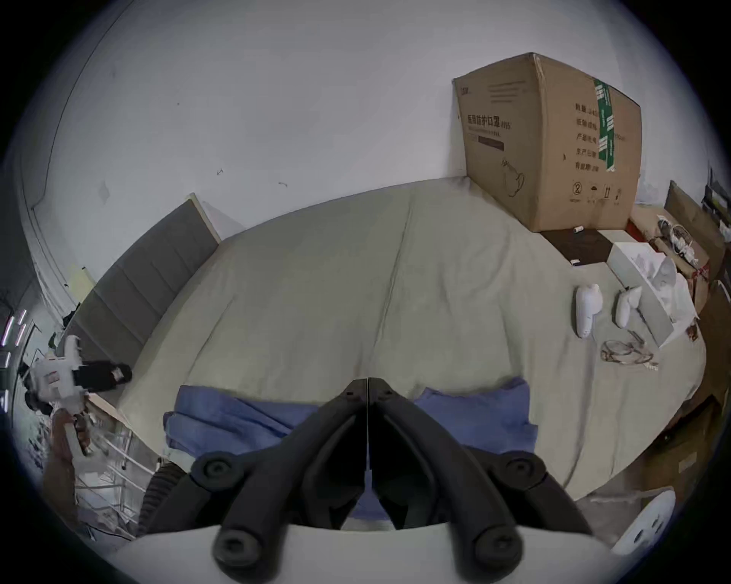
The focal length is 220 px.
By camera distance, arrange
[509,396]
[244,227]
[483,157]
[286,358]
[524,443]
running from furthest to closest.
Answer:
[244,227] > [483,157] > [286,358] > [509,396] > [524,443]

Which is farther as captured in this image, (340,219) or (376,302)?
(340,219)

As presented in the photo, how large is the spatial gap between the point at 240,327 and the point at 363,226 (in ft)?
1.597

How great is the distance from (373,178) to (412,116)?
1.196ft

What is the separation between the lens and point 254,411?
0.312 metres

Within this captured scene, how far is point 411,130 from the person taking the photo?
2.604 ft

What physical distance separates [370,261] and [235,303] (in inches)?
16.71

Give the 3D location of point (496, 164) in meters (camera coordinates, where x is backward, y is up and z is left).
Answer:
(-0.582, 0.449, -0.459)

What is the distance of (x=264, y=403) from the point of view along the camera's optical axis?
0.322 m

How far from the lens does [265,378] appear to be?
14.27 inches

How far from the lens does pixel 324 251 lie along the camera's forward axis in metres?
0.643

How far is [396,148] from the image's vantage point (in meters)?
0.858

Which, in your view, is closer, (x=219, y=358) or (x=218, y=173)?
(x=219, y=358)

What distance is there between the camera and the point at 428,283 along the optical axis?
0.435 m

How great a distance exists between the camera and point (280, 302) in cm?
51.7

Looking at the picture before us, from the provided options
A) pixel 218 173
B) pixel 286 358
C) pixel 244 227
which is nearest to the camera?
pixel 286 358

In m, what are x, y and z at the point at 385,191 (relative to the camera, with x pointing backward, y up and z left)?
(-0.932, 0.469, -0.093)

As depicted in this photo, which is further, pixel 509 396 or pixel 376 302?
pixel 376 302

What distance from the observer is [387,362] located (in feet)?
1.092

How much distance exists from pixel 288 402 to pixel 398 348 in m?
0.206

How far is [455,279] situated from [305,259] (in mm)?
435

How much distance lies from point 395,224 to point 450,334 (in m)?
0.432

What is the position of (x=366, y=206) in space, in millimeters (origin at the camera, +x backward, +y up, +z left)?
(-836, 351, -6)
